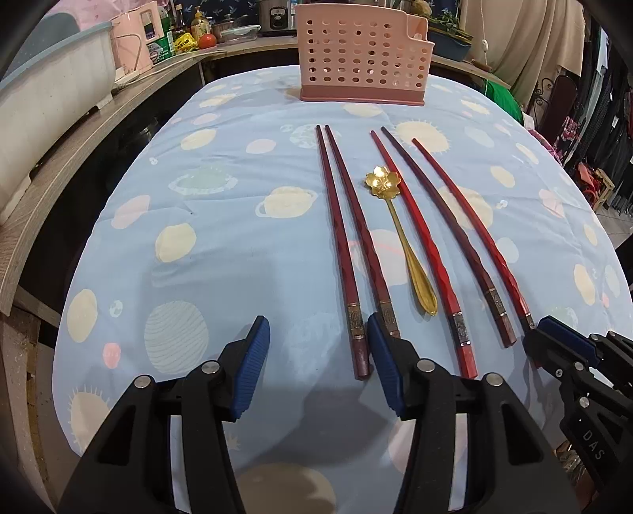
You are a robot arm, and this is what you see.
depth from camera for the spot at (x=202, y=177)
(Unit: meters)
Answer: The spot at (x=202, y=177) sits about 0.196 meters away.
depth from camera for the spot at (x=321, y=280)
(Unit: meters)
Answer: The spot at (x=321, y=280) sits about 0.140 meters away.
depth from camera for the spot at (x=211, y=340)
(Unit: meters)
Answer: The spot at (x=211, y=340) sits about 0.120 meters away.
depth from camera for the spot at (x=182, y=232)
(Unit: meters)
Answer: The spot at (x=182, y=232) sits about 0.162 meters away.
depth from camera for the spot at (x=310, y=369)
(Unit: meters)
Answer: The spot at (x=310, y=369) sits about 0.113 meters away.
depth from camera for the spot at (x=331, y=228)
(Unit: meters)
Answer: The spot at (x=331, y=228) sits about 0.161 meters away.
